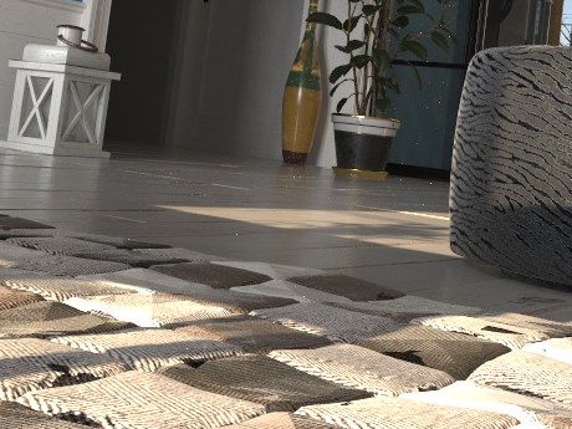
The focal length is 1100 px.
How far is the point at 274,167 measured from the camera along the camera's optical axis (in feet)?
17.3

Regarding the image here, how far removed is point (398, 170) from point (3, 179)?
3.84 meters

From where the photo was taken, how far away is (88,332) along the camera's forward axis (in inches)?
32.5

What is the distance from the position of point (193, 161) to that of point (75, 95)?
0.97 metres

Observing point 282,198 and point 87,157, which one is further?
point 87,157

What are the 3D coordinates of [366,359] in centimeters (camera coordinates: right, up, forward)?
(6, -11, 84)

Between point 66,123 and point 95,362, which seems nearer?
point 95,362

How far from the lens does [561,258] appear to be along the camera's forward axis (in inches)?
57.2

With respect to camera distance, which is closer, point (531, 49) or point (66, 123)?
point (531, 49)

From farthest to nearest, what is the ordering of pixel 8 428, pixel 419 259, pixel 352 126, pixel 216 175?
pixel 352 126 > pixel 216 175 > pixel 419 259 > pixel 8 428

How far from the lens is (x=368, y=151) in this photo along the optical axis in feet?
17.8

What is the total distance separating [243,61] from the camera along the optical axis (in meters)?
7.09

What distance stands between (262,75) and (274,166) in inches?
65.1

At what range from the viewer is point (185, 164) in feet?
14.6

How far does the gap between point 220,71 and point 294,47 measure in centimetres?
60

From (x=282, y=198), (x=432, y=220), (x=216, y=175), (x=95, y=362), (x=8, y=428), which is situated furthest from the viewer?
(x=216, y=175)

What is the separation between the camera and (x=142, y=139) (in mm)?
7397

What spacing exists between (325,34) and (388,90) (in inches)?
19.4

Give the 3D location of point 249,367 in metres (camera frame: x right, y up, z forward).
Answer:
(-0.02, -0.10, 0.75)

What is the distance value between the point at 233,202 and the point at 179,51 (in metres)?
4.83

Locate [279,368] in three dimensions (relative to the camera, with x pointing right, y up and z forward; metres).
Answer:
(0.00, -0.10, 0.76)

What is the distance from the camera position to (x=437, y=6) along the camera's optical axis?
603 cm

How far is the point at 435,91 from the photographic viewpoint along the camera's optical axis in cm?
603
